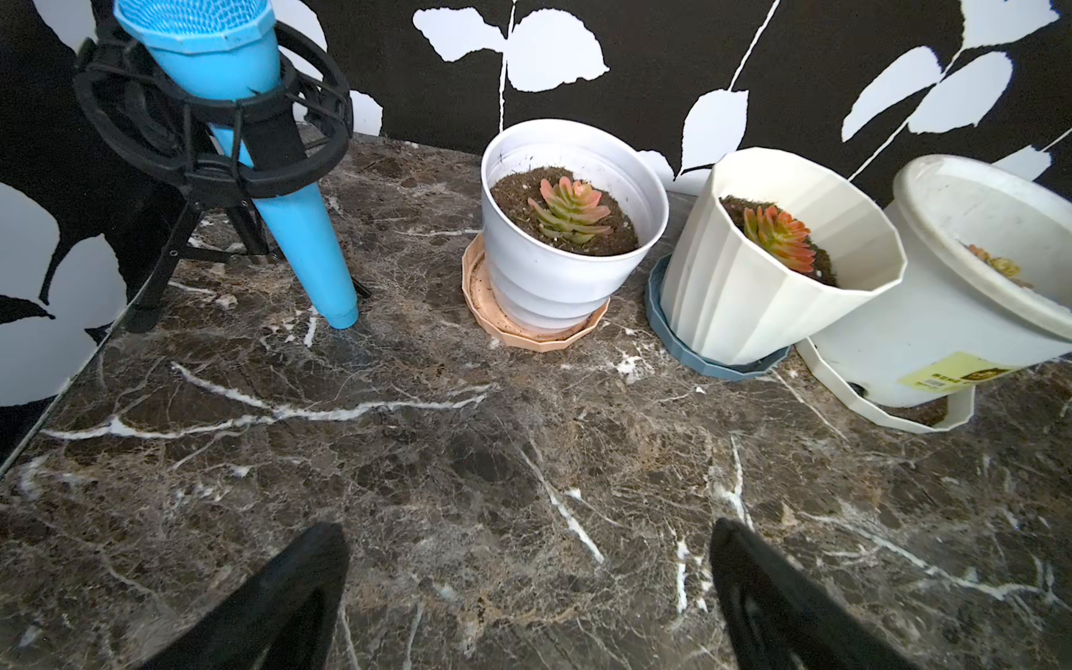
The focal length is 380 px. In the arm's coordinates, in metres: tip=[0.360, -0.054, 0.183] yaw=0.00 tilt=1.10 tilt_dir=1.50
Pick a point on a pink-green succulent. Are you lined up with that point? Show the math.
Pink-green succulent: pixel (575, 210)
Where the gripper would land if lowered vertically: (486, 583)
Gap right in the picture ≈ 0.045 m
Gap up in the picture ≈ 0.203 m
Picture right, in the arm's axes = (cos(yaw), sin(yaw)) = (cos(0.00), sin(0.00)) = (1.000, 0.000)
Picture up, in the arm's axes = (-sin(yaw), cos(yaw)) = (0.000, 1.000)
Move = gap right · picture right + gap up · picture up = 0.045 · (1.000, 0.000) + 0.203 · (0.000, 1.000) = (0.045, 0.203) m
Target = tip + move = (0.360, -0.054) + (0.045, 0.203) = (0.405, 0.149) m
Length of the move = √(0.045² + 0.203²) = 0.208 m
Lined up (within 0.02 m)? 0.208 ≥ 0.02, so no
